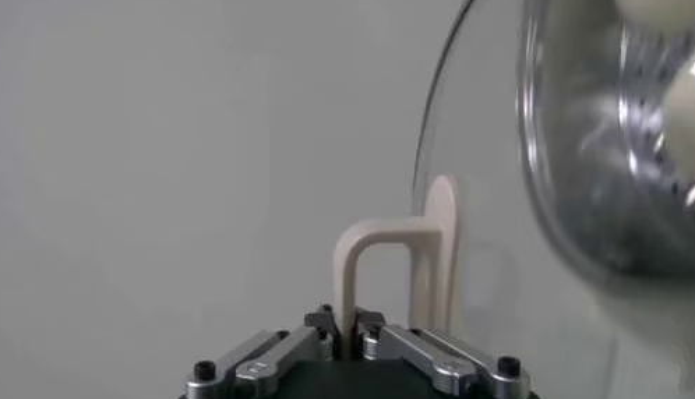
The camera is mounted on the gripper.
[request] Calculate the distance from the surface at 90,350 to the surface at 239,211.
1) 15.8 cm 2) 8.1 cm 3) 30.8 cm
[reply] 3
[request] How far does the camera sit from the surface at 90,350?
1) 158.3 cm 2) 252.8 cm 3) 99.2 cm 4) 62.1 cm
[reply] 4
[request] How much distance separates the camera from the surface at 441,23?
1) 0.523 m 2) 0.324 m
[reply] 1
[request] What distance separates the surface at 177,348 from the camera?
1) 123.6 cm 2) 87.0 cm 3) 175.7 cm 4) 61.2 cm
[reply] 4
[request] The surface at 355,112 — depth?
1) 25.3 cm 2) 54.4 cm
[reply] 2
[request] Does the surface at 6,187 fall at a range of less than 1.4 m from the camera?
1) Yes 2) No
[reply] 1
